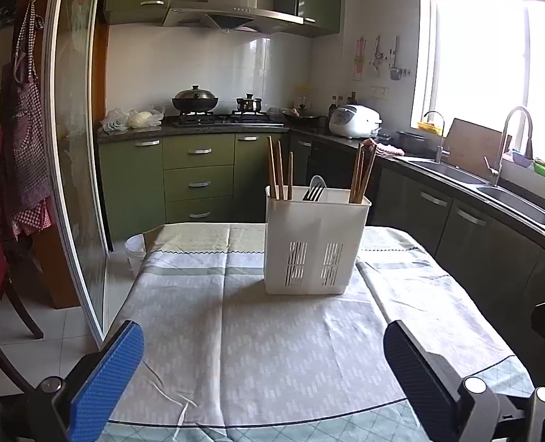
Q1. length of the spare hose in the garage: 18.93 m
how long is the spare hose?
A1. 18.93 m

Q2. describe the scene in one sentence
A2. A kitchen with green cabinets, a stove and a sink by the window, seen across a cloth-covered table with a white utensil holder on it, with two blue gripper fingers in front.

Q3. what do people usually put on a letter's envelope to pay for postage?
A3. A stamp

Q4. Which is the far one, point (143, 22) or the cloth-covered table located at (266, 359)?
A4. I'd go with point (143, 22).

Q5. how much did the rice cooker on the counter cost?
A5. I can't tell its price from a photo.

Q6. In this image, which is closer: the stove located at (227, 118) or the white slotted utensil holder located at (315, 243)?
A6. The white slotted utensil holder is closest.

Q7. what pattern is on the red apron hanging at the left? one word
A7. Checkered

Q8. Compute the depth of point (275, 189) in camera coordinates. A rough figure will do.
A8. 0.38 meters from the camera.

